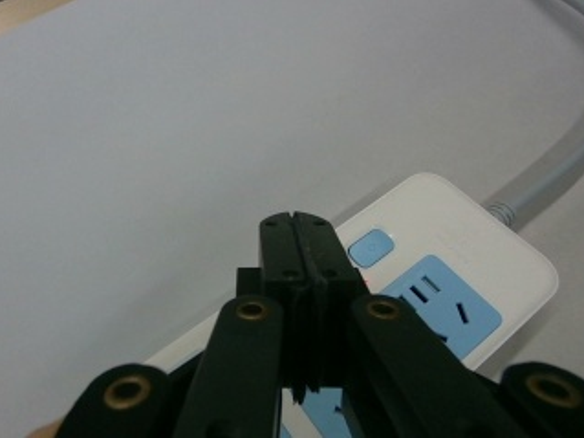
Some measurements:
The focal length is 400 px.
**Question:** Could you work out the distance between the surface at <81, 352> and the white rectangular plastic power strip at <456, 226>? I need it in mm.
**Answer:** approximately 171 mm

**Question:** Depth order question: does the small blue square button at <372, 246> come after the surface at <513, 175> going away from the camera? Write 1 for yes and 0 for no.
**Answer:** 0

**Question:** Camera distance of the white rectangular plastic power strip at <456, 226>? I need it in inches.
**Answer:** approximately 6.7 in

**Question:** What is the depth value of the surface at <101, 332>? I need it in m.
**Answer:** approximately 0.173 m

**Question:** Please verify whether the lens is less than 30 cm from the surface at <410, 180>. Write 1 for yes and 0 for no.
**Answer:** 1

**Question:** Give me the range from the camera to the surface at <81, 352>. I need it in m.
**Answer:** approximately 0.169 m

